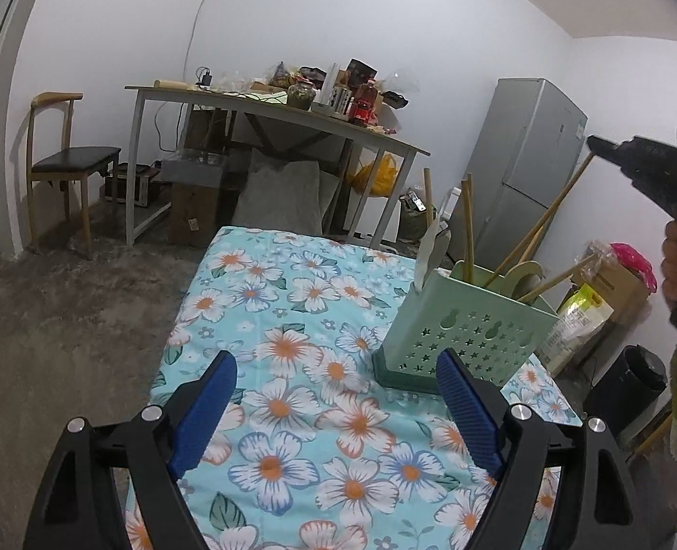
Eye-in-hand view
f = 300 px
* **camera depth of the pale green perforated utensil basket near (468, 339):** 11 inches
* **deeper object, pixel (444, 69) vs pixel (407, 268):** pixel (444, 69)
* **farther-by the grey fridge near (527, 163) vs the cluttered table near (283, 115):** 29 inches
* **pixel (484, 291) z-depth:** 10 inches
